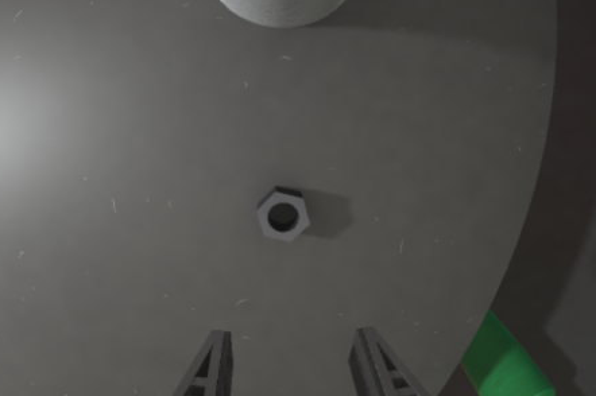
If the gripper moves 0.2 metres in the direction it points, is it still short of the nut, or not? Yes or no?
=> No.
If the gripper moves 0.08 metres in the direction it points, is it still short of the point at (55,119), or not? Yes or no?
=> Yes.
If the gripper moves 0.2 metres in the direction it points, is it still short of the point at (264,20), or not? Yes or no?
=> No.
If the gripper moves 0.054 metres in the direction it points, is it still short of the point at (65,162), or not? Yes or no?
=> Yes.
Does the point at (65,162) appear on the left or right relative to the tool tip?
=> Left.
lateral delta fingertips to the point at (55,119)
=> Left by 0.143 metres.
How far vertically does the nut sit from the gripper's forward line, in the gripper's own frame?
=> Up by 0.001 metres.
lateral delta fingertips to the point at (264,20)
=> Left by 0.009 metres.
